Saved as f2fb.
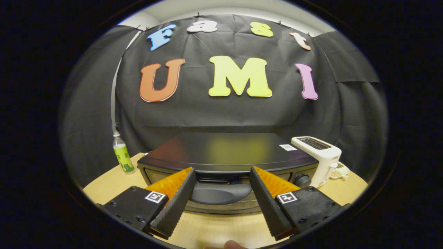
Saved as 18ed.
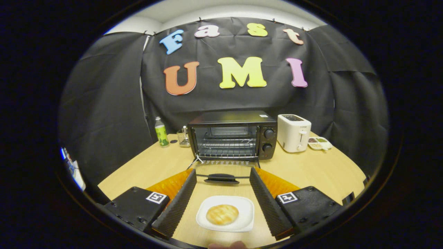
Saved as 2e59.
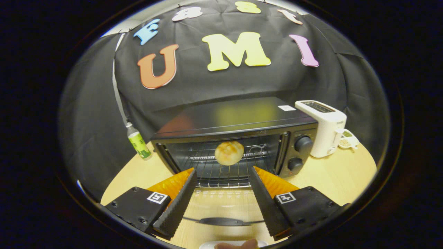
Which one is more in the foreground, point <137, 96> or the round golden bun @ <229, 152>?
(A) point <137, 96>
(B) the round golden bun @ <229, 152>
B
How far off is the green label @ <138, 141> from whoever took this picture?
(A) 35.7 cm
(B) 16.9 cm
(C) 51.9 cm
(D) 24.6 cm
A
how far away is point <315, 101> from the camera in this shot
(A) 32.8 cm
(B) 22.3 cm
A
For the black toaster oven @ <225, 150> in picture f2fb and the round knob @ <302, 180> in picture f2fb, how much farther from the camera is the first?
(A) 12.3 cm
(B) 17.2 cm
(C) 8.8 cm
C
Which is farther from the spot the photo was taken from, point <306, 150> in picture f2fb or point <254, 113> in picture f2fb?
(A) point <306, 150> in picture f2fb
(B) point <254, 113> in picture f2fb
B
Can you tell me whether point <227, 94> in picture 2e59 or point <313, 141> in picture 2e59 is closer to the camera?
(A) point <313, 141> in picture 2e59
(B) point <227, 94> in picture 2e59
A
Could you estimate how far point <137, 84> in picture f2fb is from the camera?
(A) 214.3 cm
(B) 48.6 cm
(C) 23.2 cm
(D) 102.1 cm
B
